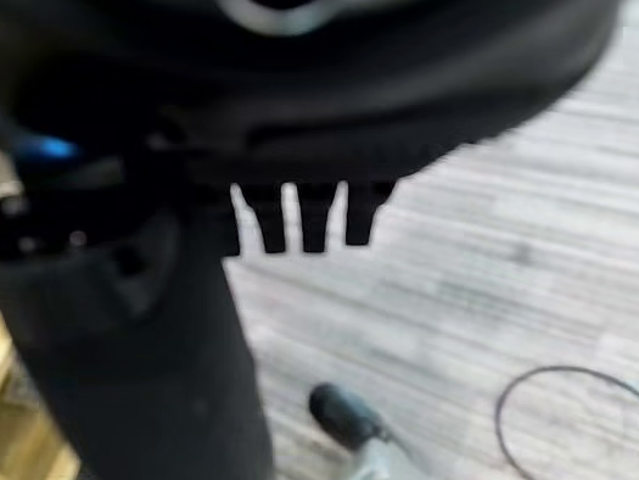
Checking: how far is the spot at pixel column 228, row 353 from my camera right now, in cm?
About 6.0 cm.
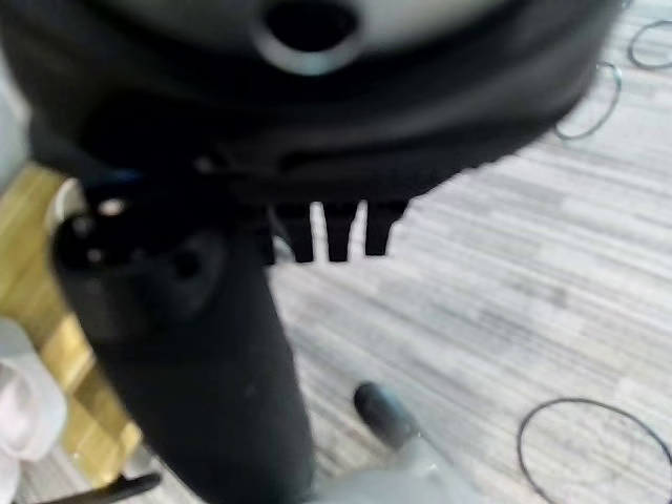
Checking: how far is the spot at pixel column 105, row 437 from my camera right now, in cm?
About 54.5 cm.
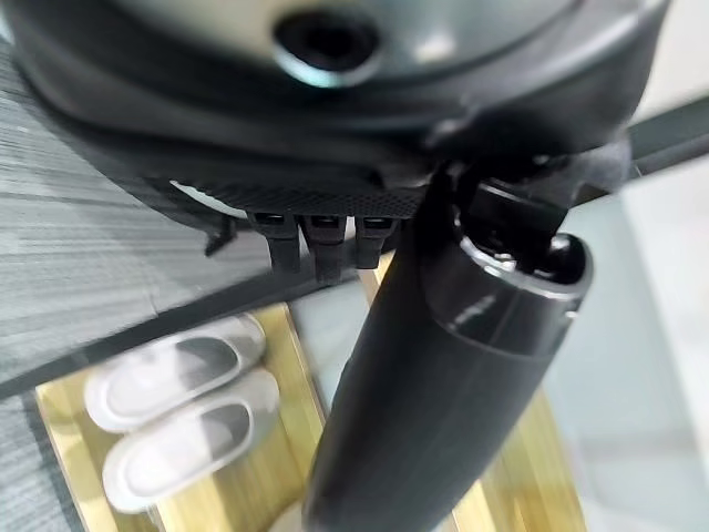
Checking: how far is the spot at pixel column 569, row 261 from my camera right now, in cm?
About 5.8 cm.
